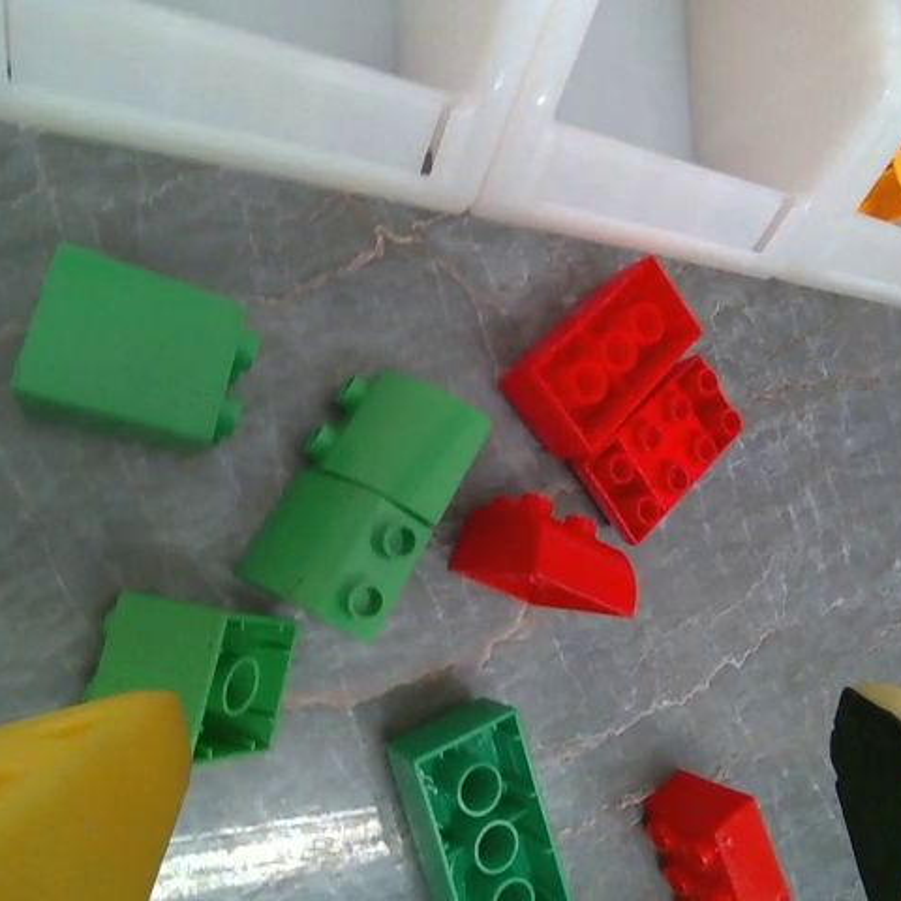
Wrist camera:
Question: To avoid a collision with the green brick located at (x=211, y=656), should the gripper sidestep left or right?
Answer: right

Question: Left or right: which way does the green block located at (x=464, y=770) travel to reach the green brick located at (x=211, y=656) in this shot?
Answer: left

